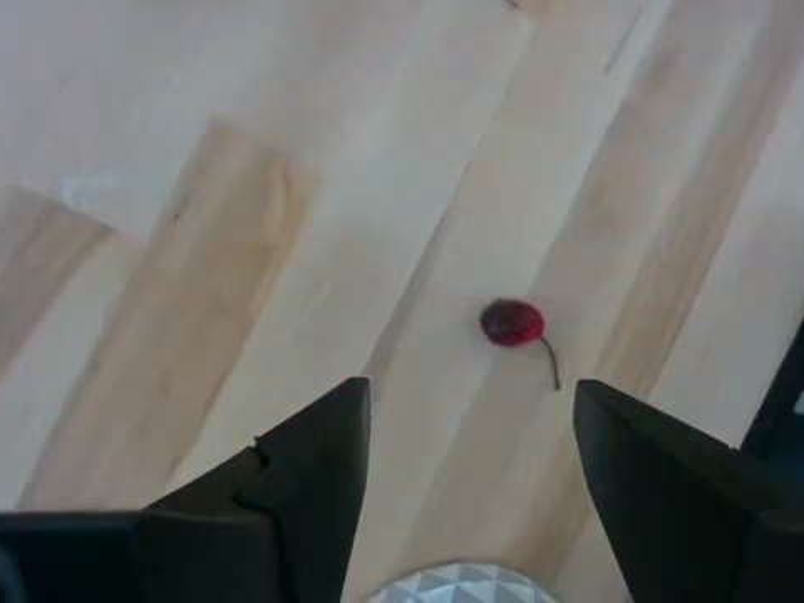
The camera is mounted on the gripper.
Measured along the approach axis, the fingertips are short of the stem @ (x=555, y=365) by 0.109 m.
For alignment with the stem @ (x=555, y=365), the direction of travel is right.
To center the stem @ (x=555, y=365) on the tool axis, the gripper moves 0.044 m to the right and 0.046 m down.
